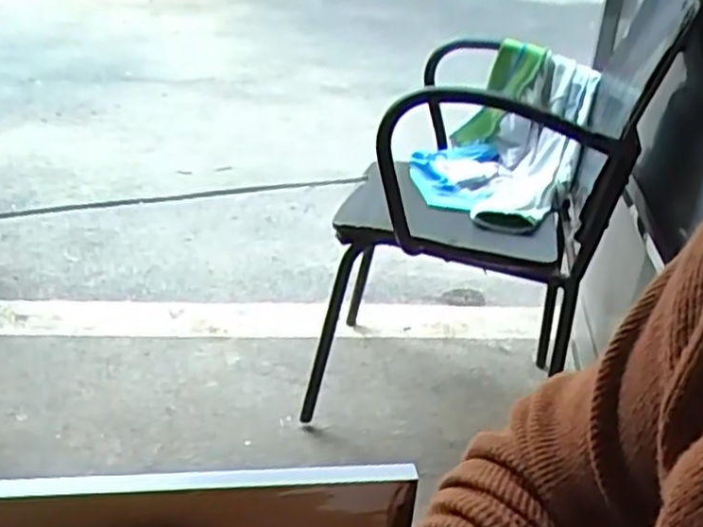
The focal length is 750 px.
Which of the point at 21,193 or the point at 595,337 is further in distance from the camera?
the point at 21,193

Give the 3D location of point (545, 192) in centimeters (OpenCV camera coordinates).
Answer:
(37.8, -13.8, 146.7)

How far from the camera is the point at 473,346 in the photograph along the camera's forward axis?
178.5 cm

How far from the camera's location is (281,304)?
1894 millimetres

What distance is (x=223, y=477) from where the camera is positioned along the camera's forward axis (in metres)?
0.436

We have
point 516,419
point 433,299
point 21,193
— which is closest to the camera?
point 516,419

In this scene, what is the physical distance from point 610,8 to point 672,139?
531 millimetres

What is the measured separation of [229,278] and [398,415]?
68.7cm

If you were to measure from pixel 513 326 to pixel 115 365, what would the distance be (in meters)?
0.937

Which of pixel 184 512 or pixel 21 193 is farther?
pixel 21 193

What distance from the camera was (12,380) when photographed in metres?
1.540

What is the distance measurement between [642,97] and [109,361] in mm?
1178

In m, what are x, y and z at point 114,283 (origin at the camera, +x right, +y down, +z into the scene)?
(-0.593, 0.052, 1.902)

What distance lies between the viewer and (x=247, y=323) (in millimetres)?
1831

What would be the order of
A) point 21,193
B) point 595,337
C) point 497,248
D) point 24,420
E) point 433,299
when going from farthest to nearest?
1. point 21,193
2. point 433,299
3. point 595,337
4. point 24,420
5. point 497,248

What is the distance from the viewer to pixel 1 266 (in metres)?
1.936

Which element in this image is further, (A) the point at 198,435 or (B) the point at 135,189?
(B) the point at 135,189

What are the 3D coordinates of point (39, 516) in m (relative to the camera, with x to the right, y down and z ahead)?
(-0.176, 0.143, 0.424)

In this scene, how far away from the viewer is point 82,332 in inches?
67.60

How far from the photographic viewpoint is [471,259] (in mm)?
1246

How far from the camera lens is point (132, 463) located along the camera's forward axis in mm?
1386

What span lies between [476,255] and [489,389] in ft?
1.633

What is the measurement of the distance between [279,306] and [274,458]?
520mm
